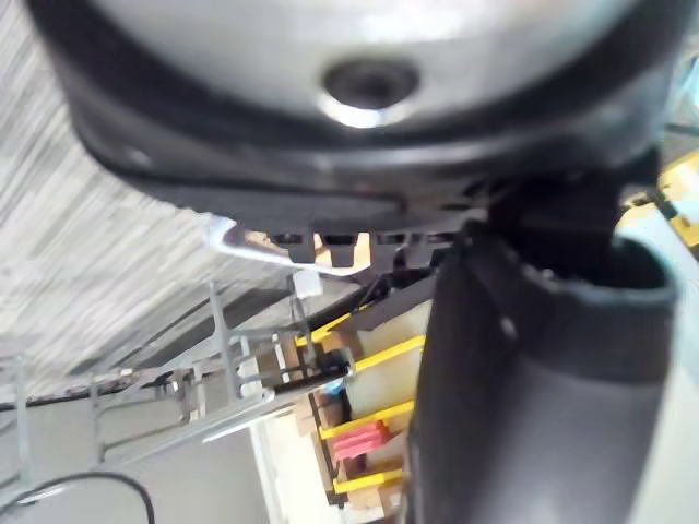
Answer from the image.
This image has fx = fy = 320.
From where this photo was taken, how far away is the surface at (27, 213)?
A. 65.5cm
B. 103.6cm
B
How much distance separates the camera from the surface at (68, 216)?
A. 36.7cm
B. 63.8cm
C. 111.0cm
C
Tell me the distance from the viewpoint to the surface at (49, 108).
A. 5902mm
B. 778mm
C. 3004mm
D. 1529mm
B
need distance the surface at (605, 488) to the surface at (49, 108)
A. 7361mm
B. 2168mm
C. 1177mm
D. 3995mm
C
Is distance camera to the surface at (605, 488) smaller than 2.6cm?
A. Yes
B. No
B
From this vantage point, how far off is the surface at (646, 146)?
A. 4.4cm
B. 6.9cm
A
